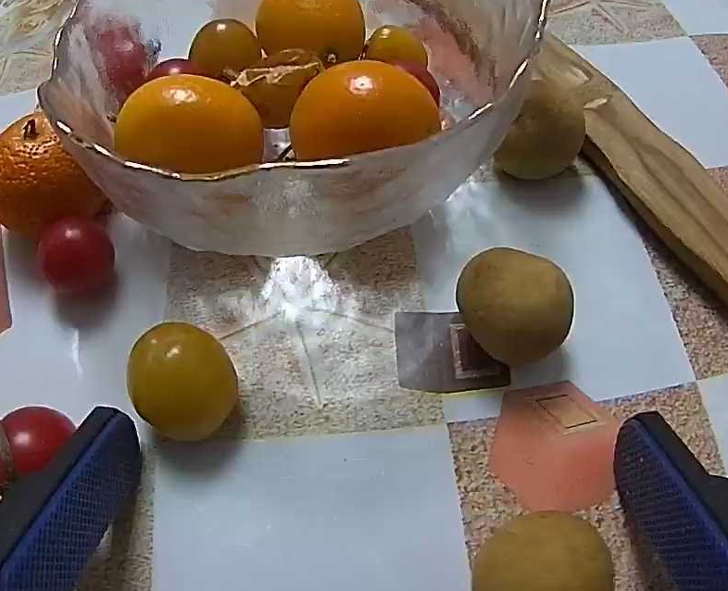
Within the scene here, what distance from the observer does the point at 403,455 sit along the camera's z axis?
11.5 cm

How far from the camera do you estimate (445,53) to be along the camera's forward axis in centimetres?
17.1

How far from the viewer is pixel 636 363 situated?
12.4cm

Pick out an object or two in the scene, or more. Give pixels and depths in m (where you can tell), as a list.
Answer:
- table [295, 553]: 0.104 m
- glass bowl [295, 192]

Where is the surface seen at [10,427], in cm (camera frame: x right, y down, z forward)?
(-7.3, 2.9, 10.0)

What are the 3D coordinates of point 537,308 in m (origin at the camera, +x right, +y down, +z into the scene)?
(0.034, 0.003, 0.109)

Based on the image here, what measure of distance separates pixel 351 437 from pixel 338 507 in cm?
1.5

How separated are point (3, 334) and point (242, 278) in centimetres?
6.8

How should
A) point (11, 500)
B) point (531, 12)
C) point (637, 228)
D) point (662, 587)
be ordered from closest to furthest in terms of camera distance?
point (11, 500) < point (662, 587) < point (531, 12) < point (637, 228)

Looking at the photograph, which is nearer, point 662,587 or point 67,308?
point 662,587

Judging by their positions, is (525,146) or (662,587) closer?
(662,587)

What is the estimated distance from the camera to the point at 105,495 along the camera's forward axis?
9.5 centimetres

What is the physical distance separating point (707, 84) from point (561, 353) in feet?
0.411

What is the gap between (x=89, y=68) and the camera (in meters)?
0.134

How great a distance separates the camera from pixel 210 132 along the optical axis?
123 mm

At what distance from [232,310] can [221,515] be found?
0.048m

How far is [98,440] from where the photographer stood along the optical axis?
9.5 centimetres

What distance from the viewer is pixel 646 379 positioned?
0.121 meters
